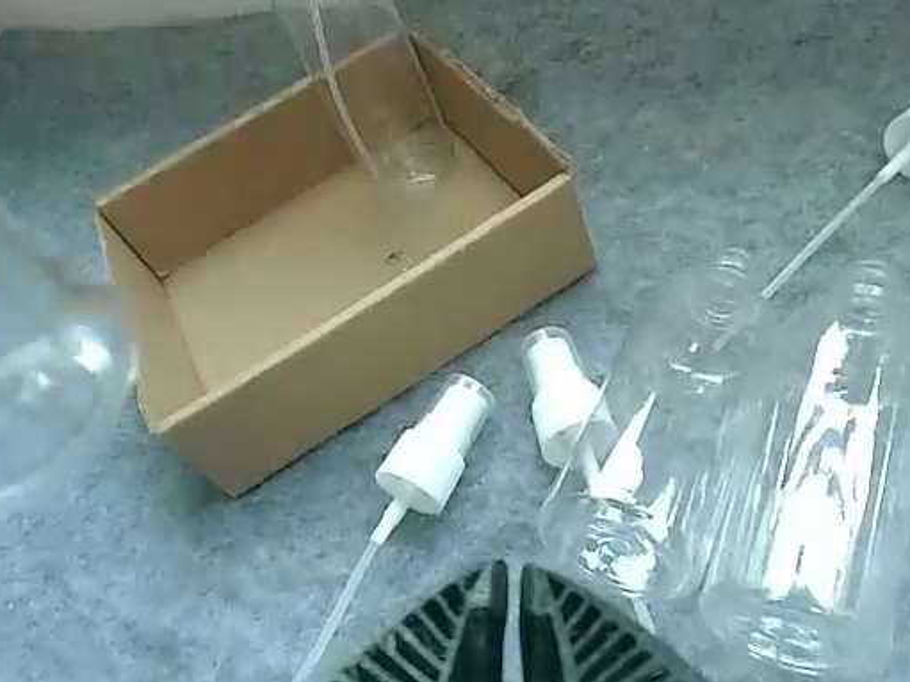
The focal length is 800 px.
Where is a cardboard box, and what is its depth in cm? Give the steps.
Pixel: (378, 349)
Edges: (139, 365), (527, 122)
Apparent size = sqrt((527 - 139)**2 + (365 - 122)**2) = 458 px
Physical size ~ 15.7 cm
Distance from the camera = focal length * physical size / apparent size = 800 * 15.7 / 458 = 27.4 cm
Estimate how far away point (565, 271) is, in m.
0.282
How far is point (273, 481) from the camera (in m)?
0.275
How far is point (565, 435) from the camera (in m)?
0.236
